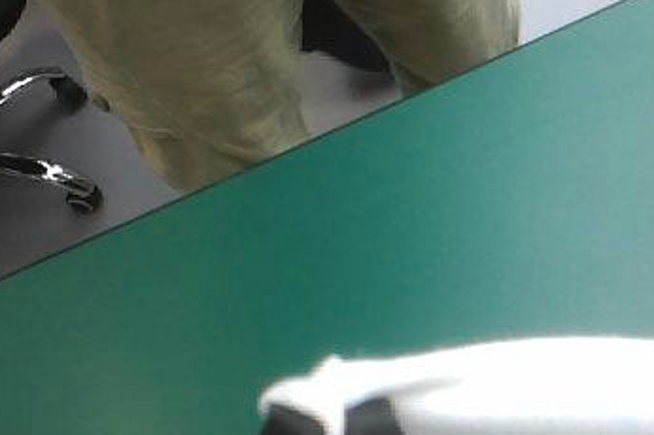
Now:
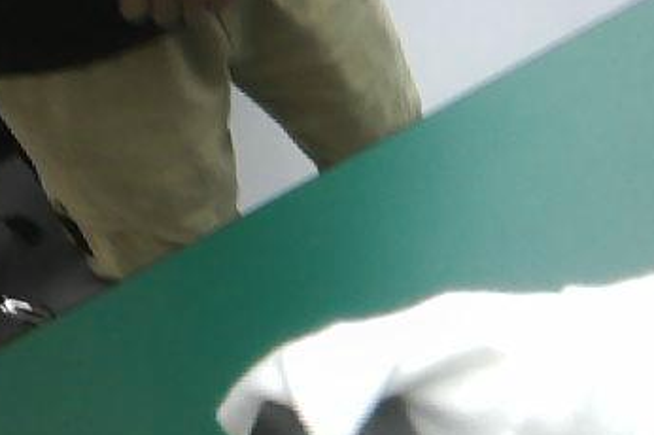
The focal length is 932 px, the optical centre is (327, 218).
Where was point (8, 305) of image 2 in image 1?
[51, 174]
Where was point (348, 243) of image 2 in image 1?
[427, 194]
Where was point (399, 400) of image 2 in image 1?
moved
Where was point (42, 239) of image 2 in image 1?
[88, 105]
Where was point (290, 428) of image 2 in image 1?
on the gripper
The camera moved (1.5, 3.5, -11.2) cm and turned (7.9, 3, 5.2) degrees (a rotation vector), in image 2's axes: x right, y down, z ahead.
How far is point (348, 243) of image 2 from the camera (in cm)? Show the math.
Same point in image 1: (427, 194)
Lens distortion: small
Without the rotation = (427, 194) rotated by (-7.9, -3, -5.2) degrees = (382, 316)
Parallax in y = 316 - 243 = 73 px
Pixels from centre = 316 - 218 = 98 px
Depth = (focal length * move down - pixels from centre * move ahead) / parallax = (932 * 3.5 - 98 * (-11.2)) / 73 = (3262 - (-1097.6)) / 73 = 4359.6 / 73 = 59.7 cm
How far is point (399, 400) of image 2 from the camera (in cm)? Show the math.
Same point in image 1: it moved, so can't triangulate
Depth ~ 11.9 cm
